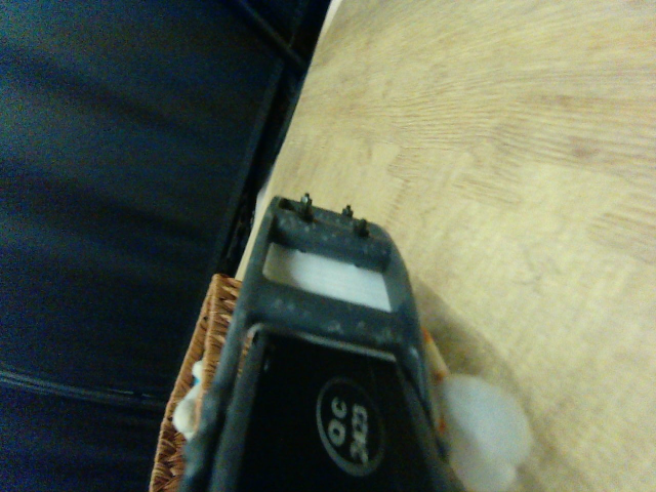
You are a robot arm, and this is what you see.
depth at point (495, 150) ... 13.7 centimetres
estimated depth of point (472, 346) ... 11.6 centimetres
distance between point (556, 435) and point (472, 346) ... 3.5 centimetres
